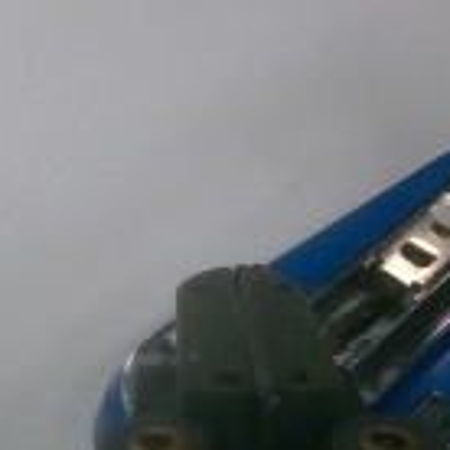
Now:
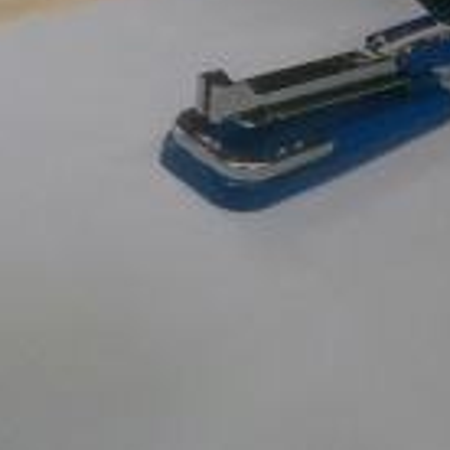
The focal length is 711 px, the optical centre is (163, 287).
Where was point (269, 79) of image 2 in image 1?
[335, 293]
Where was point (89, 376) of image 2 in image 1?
out of view
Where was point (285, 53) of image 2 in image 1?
[277, 112]
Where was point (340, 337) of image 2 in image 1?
out of view
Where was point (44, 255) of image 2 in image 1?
out of view
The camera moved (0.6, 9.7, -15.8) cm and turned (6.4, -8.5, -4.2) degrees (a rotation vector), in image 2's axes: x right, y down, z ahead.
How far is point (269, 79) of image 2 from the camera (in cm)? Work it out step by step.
Same point in image 1: (335, 293)
Lens distortion: small
Without the rotation = (335, 293) rotated by (-6.4, 8.5, 4.2) degrees = (450, 393)
Shift in y = 393 − 79 = 314 px
Pixels from centre = 393 − 287 = 106 px
Depth = (focal length × move down − pixels from centre × move ahead) ÷ shift = (711 × 9.7 − 106 × (-15.8)) ÷ 314 = (6896.7 − (-1674.8)) ÷ 314 = 8571.5 ÷ 314 = 27.3 cm
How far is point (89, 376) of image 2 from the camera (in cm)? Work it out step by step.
Same point in image 1: out of view, so can't triangulate
Estimated depth ≈ 20.3 cm
